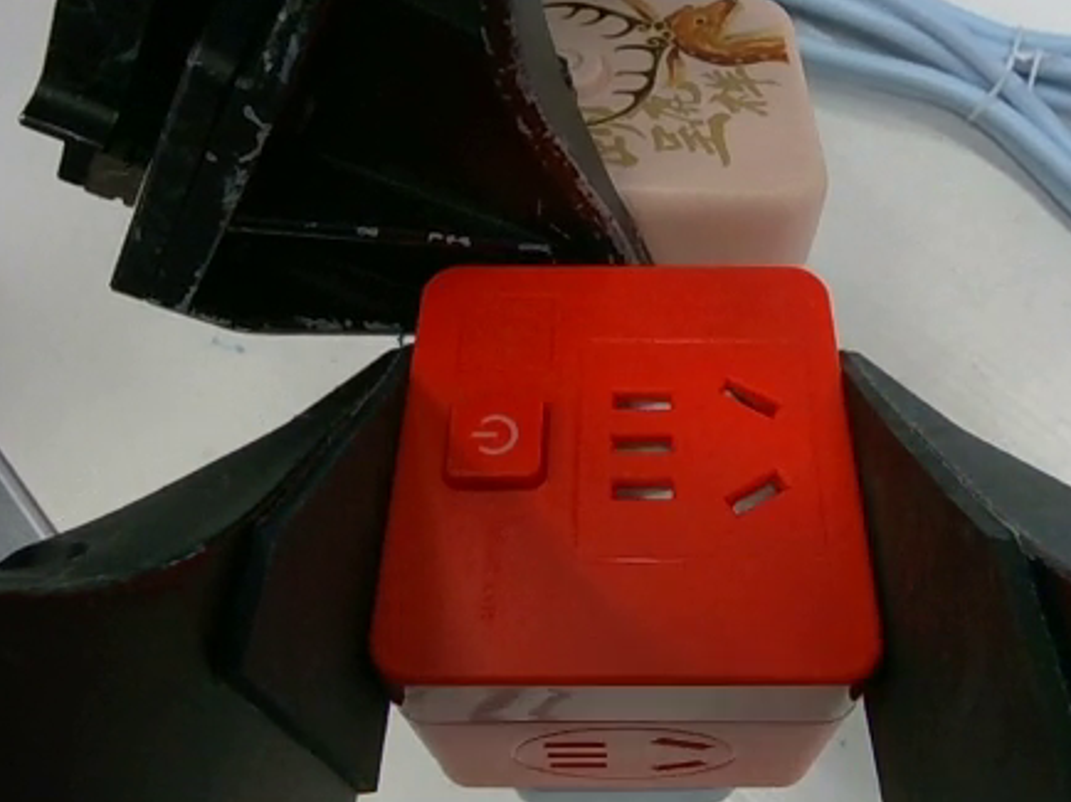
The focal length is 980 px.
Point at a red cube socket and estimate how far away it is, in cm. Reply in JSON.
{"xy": [625, 603], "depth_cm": 11.0}
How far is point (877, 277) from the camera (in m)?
0.296
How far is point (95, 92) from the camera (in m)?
0.121
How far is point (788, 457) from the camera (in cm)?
12.2
